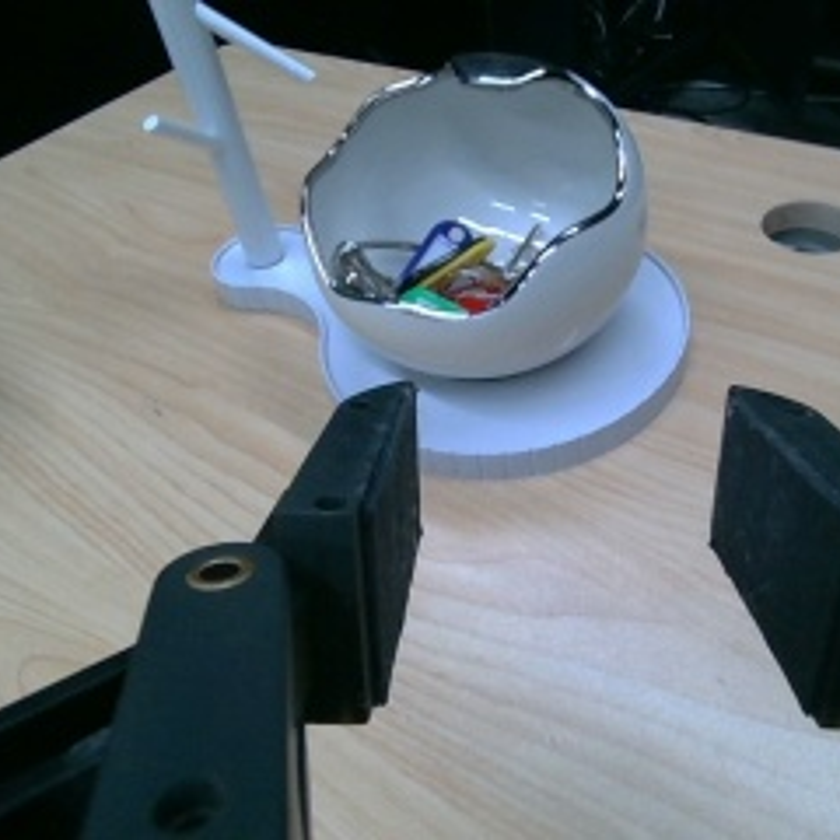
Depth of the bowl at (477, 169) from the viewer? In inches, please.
13.9 inches
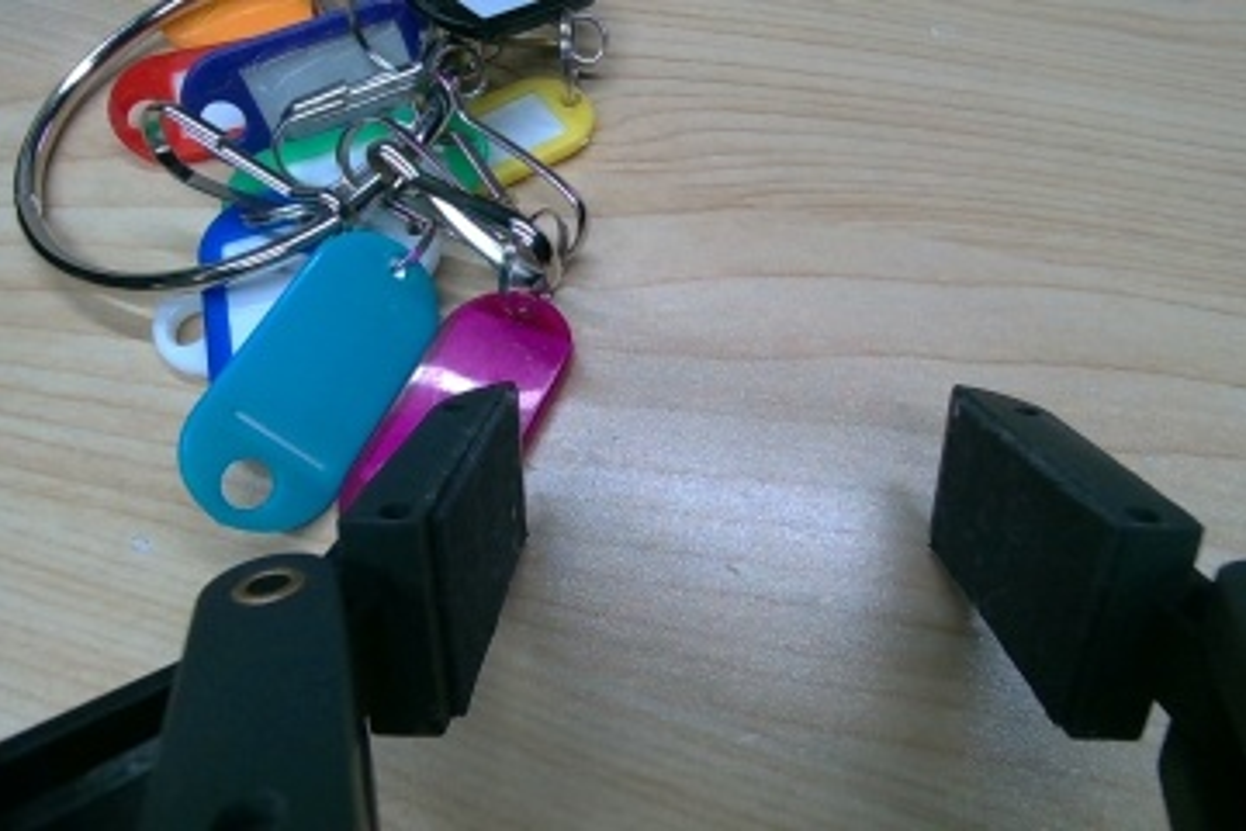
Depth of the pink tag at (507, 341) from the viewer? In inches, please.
4.6 inches
